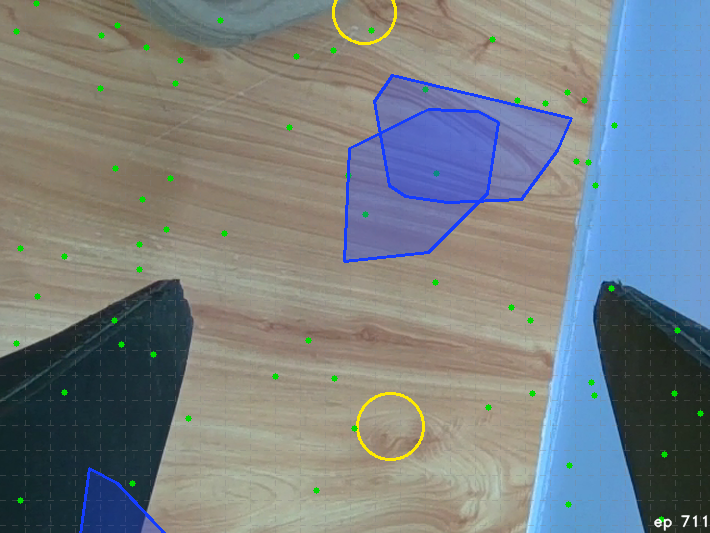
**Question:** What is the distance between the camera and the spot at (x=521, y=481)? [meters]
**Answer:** 0.447

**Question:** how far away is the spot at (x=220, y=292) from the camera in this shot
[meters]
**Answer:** 0.329

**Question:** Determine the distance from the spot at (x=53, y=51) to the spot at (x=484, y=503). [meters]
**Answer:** 0.334

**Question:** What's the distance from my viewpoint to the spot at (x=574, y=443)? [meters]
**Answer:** 0.466

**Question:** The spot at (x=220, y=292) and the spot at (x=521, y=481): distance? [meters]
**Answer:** 0.235

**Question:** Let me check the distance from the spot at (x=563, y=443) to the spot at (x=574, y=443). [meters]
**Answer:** 0.009

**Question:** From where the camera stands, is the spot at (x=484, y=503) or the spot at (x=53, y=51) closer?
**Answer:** spot at (x=53, y=51)

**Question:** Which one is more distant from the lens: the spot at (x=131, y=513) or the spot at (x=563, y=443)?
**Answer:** spot at (x=563, y=443)

